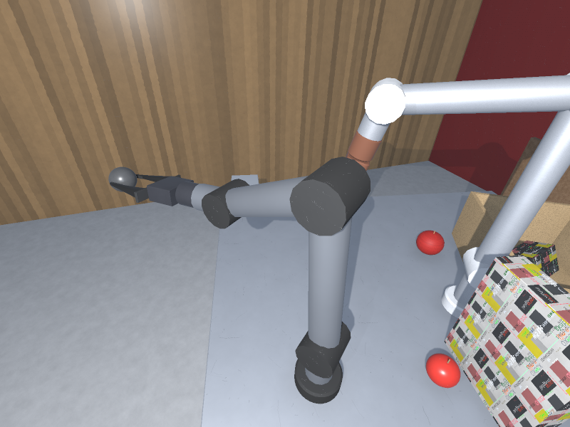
**Estimate the camera's range to the spot at (203, 30). (Unit: cm) Just the number.**
215.9

**Work out how far the ball at (122, 177) is from the camera's viewpoint. (Unit: cm) Just the number.**
61.5

**Which of the two, the spot at (234, 129) or the spot at (336, 392), is further from the camera?**
spot at (234, 129)

**how far away is the spot at (142, 416) from the camera in this shot
(Unit: cm) Just the number.**
126.6

**distance camera the spot at (139, 220)
(Unit: cm) Just the number.**
249.4

**What's the depth of the spot at (420, 241) in this frame? (Unit: cm) Just the number.**
86.9

